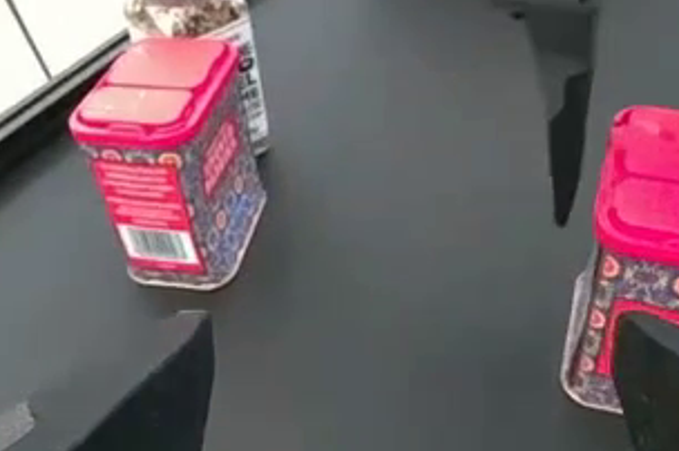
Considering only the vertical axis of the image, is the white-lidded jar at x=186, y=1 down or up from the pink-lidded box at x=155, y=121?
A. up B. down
A
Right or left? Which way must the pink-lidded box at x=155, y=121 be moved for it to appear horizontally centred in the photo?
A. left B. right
B
